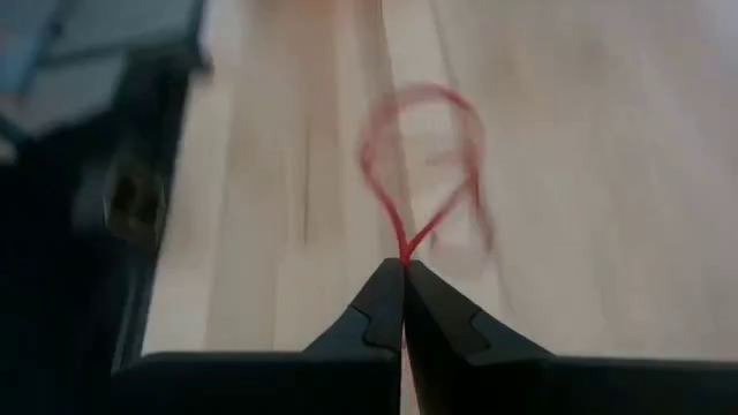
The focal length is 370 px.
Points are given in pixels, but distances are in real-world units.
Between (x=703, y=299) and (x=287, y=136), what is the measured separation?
279 millimetres

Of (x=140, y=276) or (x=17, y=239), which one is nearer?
(x=140, y=276)

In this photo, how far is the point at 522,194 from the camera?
0.777 ft

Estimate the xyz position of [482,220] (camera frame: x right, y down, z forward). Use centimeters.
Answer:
(6.9, 0.7, 23.5)

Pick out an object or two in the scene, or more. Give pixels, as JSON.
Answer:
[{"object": "band", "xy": [421, 161]}]

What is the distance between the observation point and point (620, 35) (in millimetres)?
276

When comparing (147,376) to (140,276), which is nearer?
(147,376)

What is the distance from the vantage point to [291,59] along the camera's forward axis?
332 millimetres

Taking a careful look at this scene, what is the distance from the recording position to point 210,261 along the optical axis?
0.258 meters

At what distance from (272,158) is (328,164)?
46 mm

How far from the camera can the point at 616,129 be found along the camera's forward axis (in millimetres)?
244

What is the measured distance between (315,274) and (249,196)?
3.26 inches

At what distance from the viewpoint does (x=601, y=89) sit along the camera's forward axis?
26.0 cm

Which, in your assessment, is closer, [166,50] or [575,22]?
[575,22]

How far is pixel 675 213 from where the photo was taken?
0.704ft

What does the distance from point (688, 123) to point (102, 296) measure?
16.15 inches

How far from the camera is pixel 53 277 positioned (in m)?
0.278

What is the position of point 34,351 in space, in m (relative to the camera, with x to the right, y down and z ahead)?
(-0.231, 0.096, 0.255)
